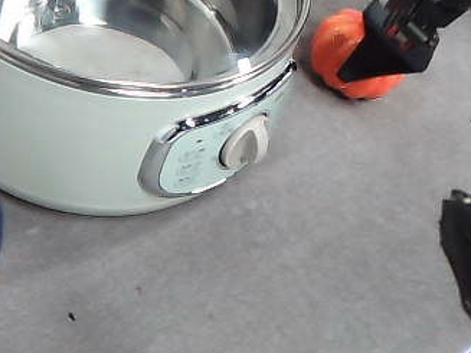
To be level with the knob @ <245, 147>, the gripper must still advance 0.247 m.
Distance from the fingertips to the pot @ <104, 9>: 0.425 m.
To line up with the knob @ <245, 147>, the gripper must shift right.
